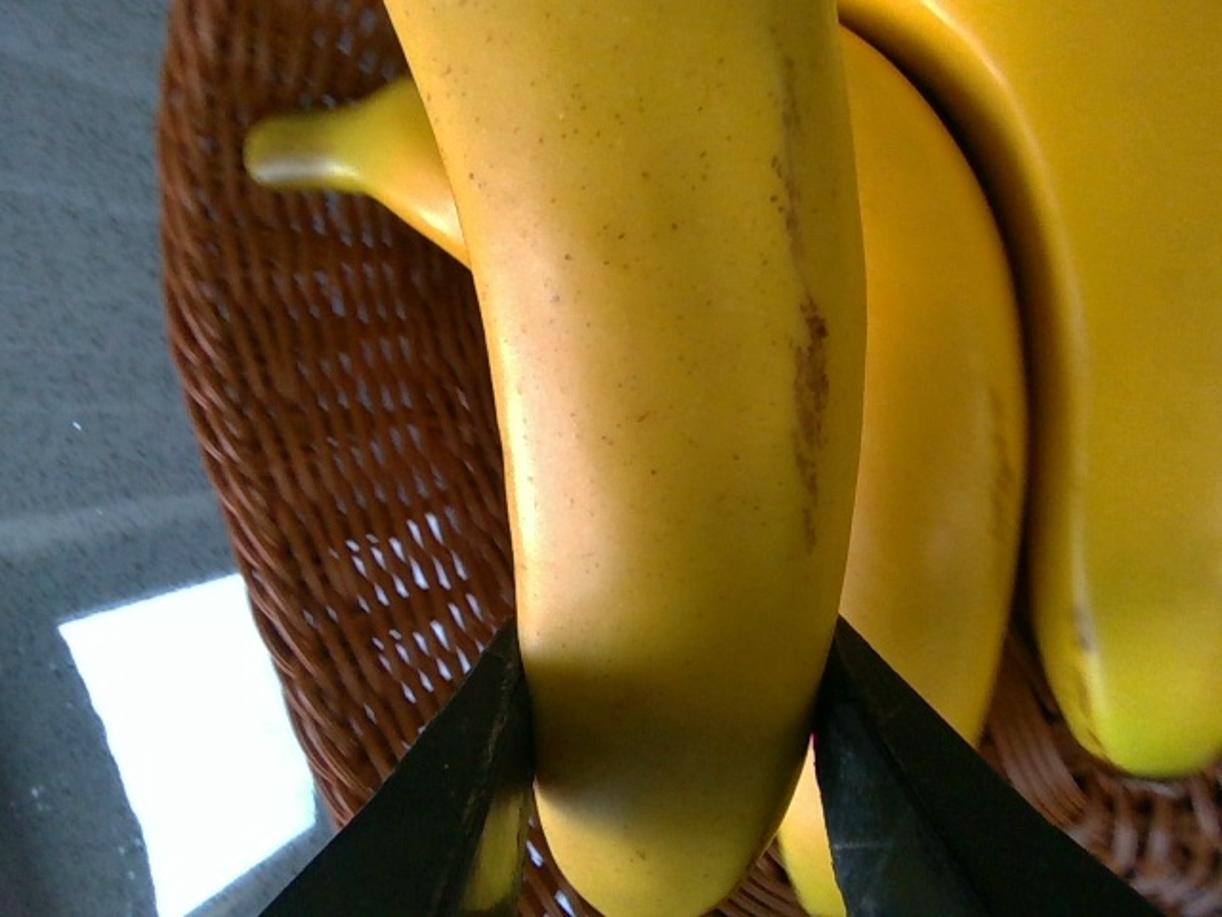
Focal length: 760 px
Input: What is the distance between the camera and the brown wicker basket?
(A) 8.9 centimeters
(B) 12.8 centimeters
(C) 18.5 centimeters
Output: (C)
